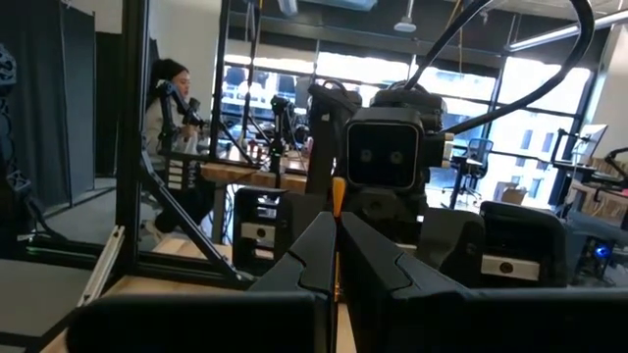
sensor-to-spot at column 15, row 219 distance: 2 feet
which nearer the spot at column 189, row 213 or the spot at column 287, row 49: the spot at column 189, row 213
lens-to-spot at column 38, row 25 distance: 8 feet
distance camera to the spot at column 595, row 242: 9 feet
